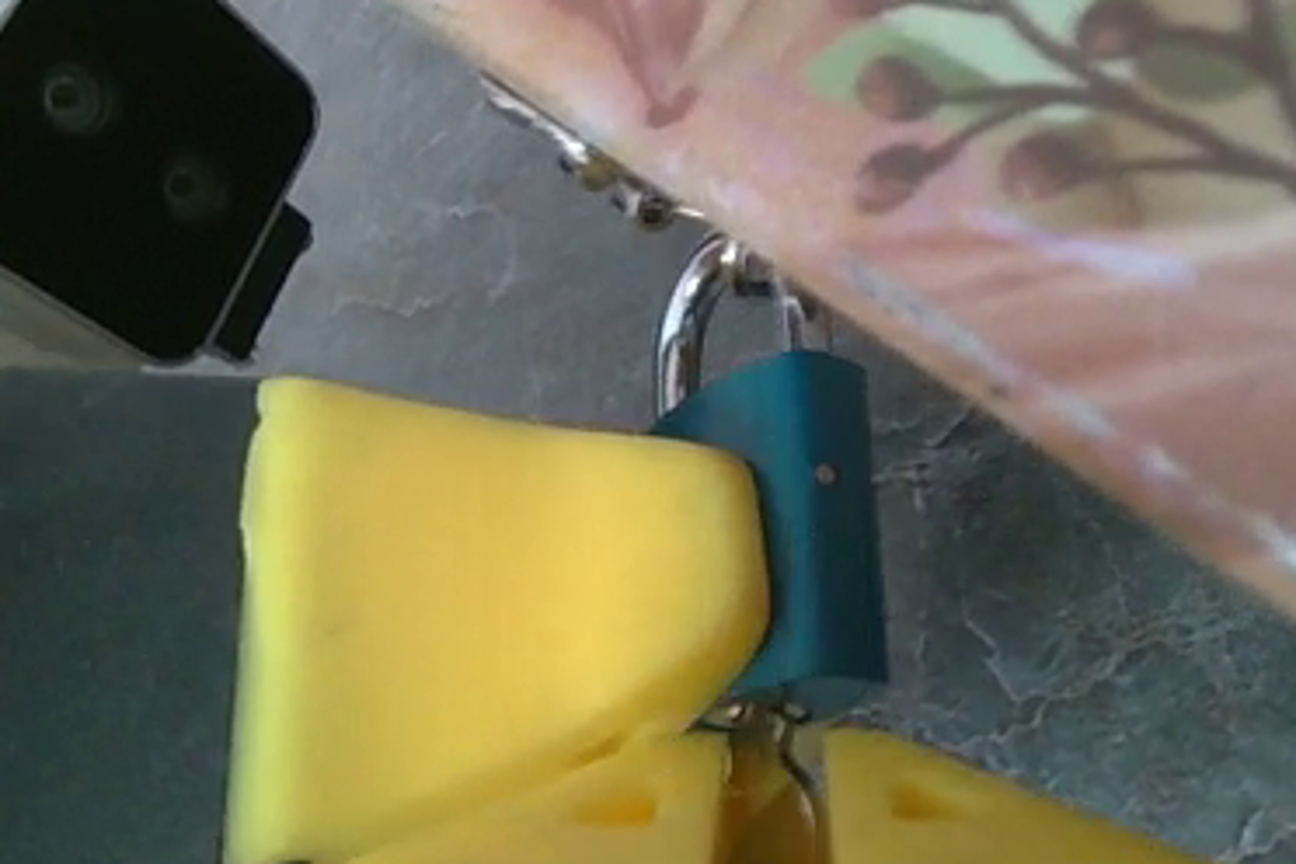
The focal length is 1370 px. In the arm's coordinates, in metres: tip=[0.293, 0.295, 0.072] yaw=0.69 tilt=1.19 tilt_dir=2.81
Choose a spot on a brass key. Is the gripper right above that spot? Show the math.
Brass key: pixel (768, 830)
Where the gripper would land: (1253, 835)
Error right in the image ≈ 0.006 m, after correcting for the viewing angle (in raw pixels, the point is left of the landing spot)
Error up in the image ≈ -0.002 m
Image right, in the arm's axes = (cos(yaw), sin(yaw)) = (cos(0.69), sin(0.69)) = (0.771, 0.637)
Image up, in the arm's axes = (-sin(yaw), cos(yaw)) = (-0.637, 0.771)
Move = error right × image right + error up × image up = 0.006 × (0.771, 0.637) + (-0.002) × (-0.637, 0.771) = (0.006, 0.002) m
New position = tip + move = (0.293, 0.295) + (0.006, 0.002) = (0.299, 0.297) m
Distance to move = √(0.006² + 0.002²) = 0.006 m
Lined up (within 0.02 m)? 0.006 < 0.02, so yes
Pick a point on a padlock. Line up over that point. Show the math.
Padlock: pixel (810, 506)
Where the gripper would land: (1253, 835)
Error right in the image ≈ 0.004 m
Error up in the image ≈ 0.020 m
Image right, in the arm's axes = (cos(yaw), sin(yaw)) = (cos(0.69), sin(0.69)) = (0.771, 0.637)
Image up, in the arm's axes = (-sin(yaw), cos(yaw)) = (-0.637, 0.771)
Move = error right × image right + error up × image up = 0.004 × (0.771, 0.637) + 0.020 × (-0.637, 0.771) = (-0.010, 0.018) m
New position = tip + move = (0.293, 0.295) + (-0.010, 0.018) = (0.283, 0.313) m
Distance to move = √((-0.010)² + 0.018²) = 0.021 m
Lined up already (within 0.02 m)? 0.021 ≥ 0.02, so no
